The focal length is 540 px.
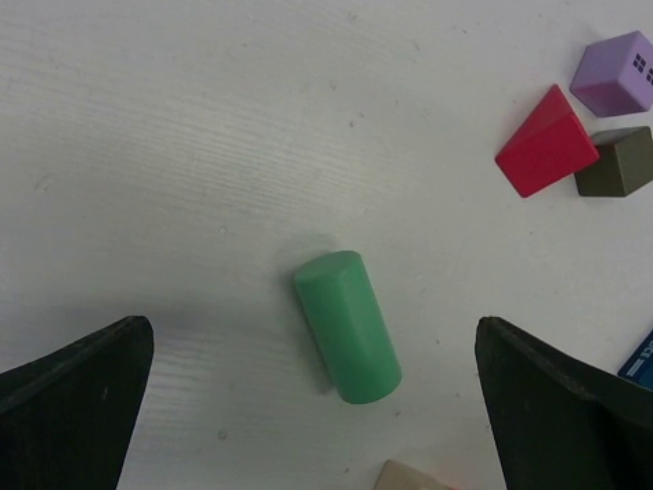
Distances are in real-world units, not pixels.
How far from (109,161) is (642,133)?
25.5 centimetres

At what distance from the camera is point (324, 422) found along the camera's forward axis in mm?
240

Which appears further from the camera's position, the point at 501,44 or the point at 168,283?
the point at 501,44

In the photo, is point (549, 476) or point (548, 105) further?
point (548, 105)

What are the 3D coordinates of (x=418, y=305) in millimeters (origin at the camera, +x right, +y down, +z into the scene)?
(44, 29, 257)

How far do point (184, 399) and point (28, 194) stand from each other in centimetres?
9.4

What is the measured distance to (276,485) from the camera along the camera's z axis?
0.761ft

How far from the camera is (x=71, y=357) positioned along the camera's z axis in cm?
11.1

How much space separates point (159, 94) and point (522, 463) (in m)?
0.17

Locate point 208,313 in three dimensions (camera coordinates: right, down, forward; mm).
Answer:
(-47, 27, 214)

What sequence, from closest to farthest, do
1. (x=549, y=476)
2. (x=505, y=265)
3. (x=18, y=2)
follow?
1. (x=549, y=476)
2. (x=18, y=2)
3. (x=505, y=265)

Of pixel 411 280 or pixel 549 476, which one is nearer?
pixel 549 476

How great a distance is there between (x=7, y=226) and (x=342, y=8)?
0.15 m

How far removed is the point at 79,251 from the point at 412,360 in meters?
0.15

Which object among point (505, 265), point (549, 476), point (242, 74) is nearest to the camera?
point (549, 476)

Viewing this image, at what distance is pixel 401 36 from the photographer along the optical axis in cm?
24.2

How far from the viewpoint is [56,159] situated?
18.7 centimetres

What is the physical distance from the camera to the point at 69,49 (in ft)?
0.61

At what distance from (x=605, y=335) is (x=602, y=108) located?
5.21 inches

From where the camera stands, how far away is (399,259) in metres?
0.25

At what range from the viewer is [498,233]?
0.28 meters

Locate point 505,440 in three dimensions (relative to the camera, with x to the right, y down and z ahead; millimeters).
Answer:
(42, 45, 122)

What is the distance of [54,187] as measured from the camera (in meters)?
0.19
